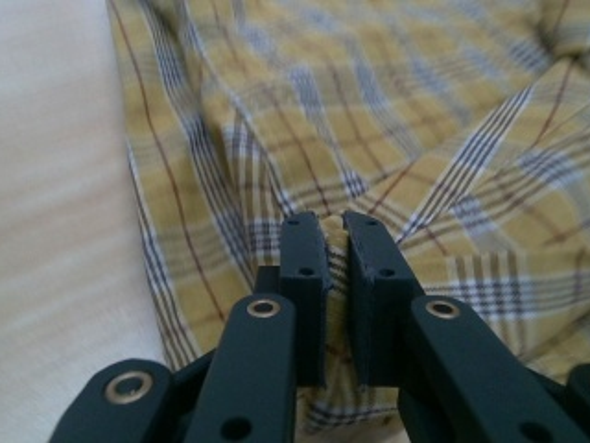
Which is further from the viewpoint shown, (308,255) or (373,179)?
(373,179)

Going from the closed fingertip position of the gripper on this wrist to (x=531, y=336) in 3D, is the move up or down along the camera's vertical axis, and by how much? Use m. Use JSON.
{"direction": "down", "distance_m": 0.020}

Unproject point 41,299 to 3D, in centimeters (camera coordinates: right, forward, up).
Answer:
(-7.8, 12.2, -2.4)

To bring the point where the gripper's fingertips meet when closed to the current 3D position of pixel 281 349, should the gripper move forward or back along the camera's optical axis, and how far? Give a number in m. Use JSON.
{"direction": "back", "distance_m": 0.053}

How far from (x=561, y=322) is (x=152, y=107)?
0.485ft

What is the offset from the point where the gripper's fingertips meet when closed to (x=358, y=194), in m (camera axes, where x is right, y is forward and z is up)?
(0.011, 0.019, 0.016)

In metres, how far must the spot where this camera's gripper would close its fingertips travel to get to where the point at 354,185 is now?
0.03

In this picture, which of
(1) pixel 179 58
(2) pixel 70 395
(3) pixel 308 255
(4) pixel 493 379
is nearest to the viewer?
(4) pixel 493 379

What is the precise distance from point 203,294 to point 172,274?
0.43 inches

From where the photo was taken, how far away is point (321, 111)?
161 mm

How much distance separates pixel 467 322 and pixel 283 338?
0.03m

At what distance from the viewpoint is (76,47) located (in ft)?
0.63

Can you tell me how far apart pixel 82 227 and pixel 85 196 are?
1.4cm

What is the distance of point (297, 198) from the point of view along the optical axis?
0.12 m

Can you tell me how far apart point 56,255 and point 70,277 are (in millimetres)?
11

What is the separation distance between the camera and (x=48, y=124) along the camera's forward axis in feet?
0.53

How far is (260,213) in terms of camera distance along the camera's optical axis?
0.369ft

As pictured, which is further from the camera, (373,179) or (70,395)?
(373,179)

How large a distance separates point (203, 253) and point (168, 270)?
0.01 m

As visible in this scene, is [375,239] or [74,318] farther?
[74,318]

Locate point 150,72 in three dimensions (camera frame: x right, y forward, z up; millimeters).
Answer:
(-58, 161, 60)

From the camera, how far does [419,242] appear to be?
4.53 inches

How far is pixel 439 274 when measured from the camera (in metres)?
0.11

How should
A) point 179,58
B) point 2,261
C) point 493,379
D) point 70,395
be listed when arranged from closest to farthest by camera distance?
point 493,379 < point 70,395 < point 2,261 < point 179,58

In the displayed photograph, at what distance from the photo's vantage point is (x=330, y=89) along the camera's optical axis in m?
0.17

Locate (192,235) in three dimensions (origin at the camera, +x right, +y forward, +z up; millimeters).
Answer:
(-30, 117, -4)

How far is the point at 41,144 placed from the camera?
0.16 metres
